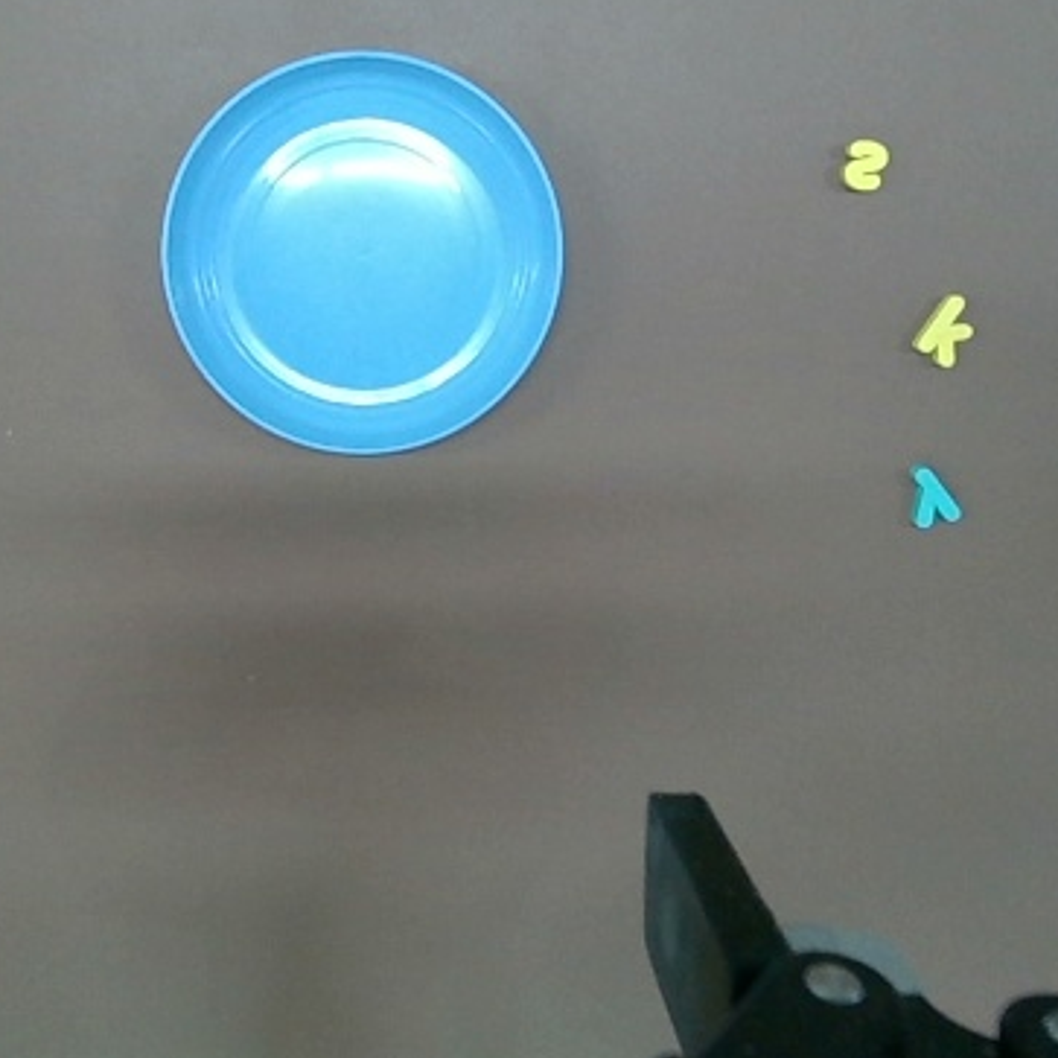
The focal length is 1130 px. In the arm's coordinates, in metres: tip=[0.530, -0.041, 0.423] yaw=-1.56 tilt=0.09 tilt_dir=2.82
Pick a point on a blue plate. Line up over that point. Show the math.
Blue plate: at (359, 249)
Where the gripper would land: (392, 373)
Gap right in the image ≈ -0.015 m
Gap up in the image ≈ 0.063 m
Image right, in the arm's axes = (cos(yaw), sin(yaw)) = (cos(-1.56), sin(-1.56)) = (0.011, -1.000)
Image up, in the arm's axes = (-sin(yaw), cos(yaw)) = (1.000, 0.011)
Move = gap right * image right + gap up * image up = -0.015 * (0.011, -1.000) + 0.063 * (1.000, 0.011) = (0.063, 0.016) m
Goal = tip + move = (0.530, -0.041) + (0.063, 0.016) = (0.593, -0.025) m
Distance to move = sqrt(0.063^2 + 0.016^2) = 0.065 m
Lined up before the move (within 0.02 m)? 0.065 >= 0.02, so no
